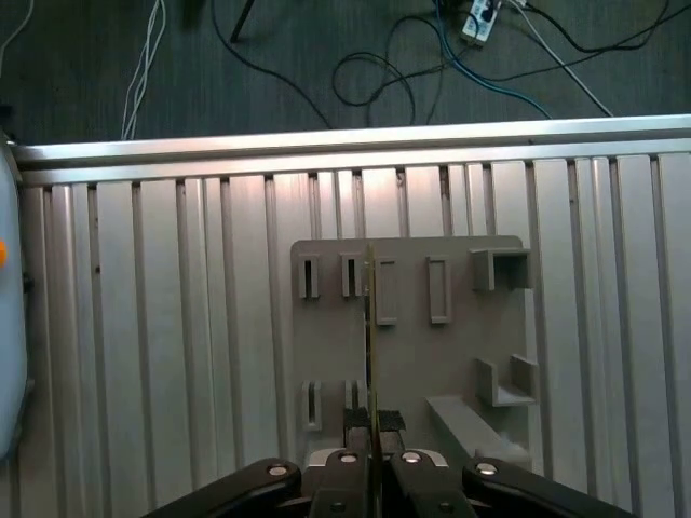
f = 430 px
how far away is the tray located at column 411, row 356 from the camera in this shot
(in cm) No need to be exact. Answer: Approx. 38 cm
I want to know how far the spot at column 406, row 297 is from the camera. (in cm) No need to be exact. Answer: Approx. 38 cm
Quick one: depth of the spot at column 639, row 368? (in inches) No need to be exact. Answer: Approx. 15 in
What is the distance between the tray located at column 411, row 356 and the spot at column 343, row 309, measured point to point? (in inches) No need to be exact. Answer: Approx. 3 in
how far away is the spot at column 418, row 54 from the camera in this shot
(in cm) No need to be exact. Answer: Approx. 124 cm
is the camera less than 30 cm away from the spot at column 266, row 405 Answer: No
